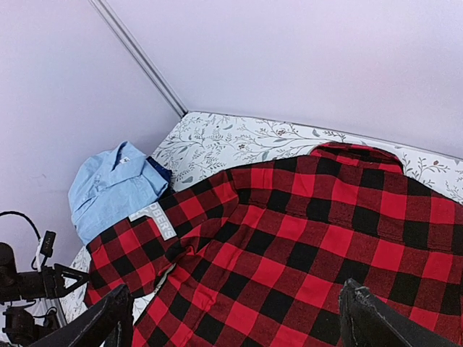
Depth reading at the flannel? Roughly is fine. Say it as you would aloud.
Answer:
Thirty-eight centimetres
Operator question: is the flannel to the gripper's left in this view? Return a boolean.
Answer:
False
